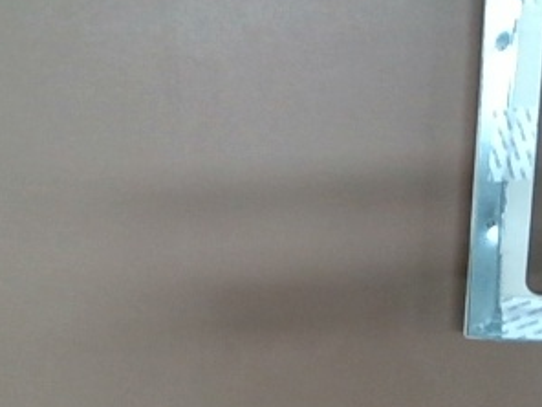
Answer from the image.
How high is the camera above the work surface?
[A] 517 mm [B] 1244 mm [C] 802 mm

A

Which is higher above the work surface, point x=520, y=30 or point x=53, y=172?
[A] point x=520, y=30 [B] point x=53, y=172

A

